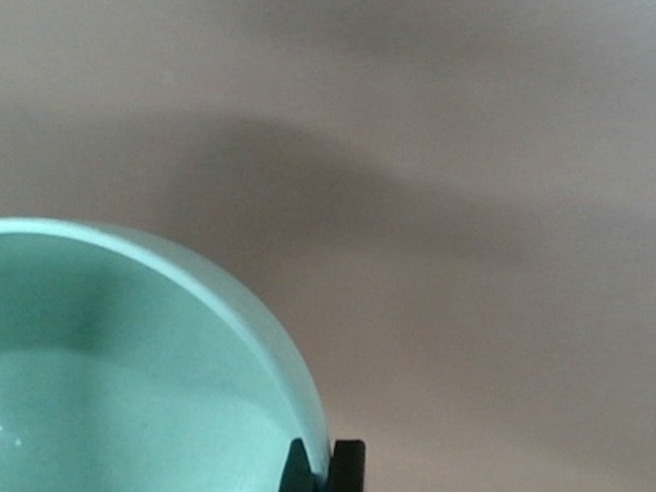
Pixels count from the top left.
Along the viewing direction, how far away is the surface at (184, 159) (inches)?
12.7 in.

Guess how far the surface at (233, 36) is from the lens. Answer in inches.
11.3 in.

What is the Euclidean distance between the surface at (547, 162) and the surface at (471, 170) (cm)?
3.3 cm.

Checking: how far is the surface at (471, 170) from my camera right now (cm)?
27.9 cm.

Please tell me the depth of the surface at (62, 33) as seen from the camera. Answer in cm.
31.2 cm.

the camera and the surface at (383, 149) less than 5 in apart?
Nope.

